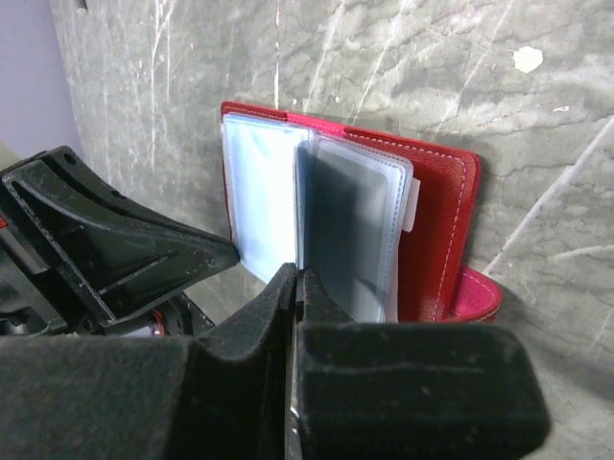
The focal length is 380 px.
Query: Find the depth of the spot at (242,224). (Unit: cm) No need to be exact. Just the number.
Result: 22
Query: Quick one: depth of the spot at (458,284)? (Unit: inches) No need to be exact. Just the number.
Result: 5
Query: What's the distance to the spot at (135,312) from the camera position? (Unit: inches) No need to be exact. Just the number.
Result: 9
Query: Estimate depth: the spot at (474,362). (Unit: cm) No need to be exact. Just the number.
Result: 3
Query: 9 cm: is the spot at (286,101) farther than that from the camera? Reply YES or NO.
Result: YES.
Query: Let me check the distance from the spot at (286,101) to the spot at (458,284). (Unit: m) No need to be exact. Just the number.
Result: 0.12
